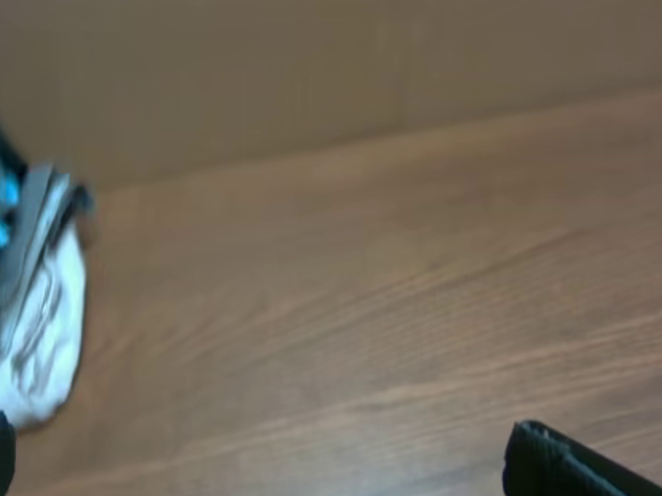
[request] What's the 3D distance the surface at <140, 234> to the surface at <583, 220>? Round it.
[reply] Approx. 48cm
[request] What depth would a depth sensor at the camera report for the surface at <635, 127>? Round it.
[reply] Approx. 77cm
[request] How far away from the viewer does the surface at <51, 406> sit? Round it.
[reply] Approx. 37cm
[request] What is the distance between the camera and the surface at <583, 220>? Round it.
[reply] Approx. 60cm
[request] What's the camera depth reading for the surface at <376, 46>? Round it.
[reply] Approx. 65cm
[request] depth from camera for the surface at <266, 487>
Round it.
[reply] Approx. 35cm
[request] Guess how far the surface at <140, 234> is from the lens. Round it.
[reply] Approx. 55cm
